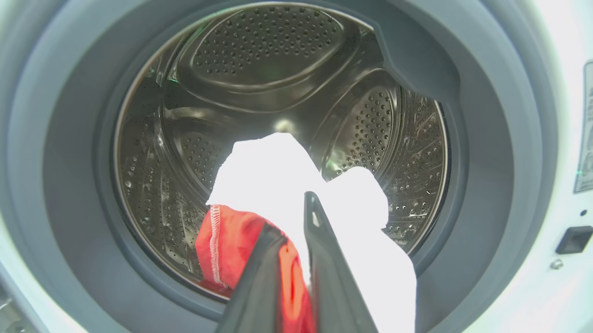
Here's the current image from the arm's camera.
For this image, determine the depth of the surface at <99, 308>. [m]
0.160 meters
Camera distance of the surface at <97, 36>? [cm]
9.5 centimeters
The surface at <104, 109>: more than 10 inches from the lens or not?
no
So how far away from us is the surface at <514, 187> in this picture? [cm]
12.1 centimeters
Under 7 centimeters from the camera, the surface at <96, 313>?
no
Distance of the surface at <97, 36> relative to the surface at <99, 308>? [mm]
185 millimeters
